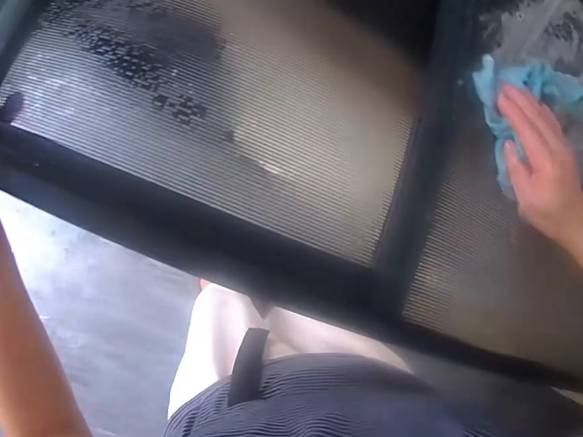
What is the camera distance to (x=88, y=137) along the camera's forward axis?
25.1cm

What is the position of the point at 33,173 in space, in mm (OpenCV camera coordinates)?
(-170, -29, 235)

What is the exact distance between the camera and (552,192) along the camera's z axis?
292 millimetres

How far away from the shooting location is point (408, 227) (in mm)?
288

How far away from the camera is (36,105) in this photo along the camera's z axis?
0.246 meters

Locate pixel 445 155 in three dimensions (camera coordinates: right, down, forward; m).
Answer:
(0.119, -0.047, 0.301)

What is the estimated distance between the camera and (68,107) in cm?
25.0

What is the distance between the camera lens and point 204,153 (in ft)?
0.868

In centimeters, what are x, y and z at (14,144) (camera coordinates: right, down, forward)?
(-19.0, -5.0, 23.6)

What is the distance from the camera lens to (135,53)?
25.9 centimetres

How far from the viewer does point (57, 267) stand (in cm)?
116.6

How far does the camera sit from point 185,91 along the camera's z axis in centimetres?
26.5
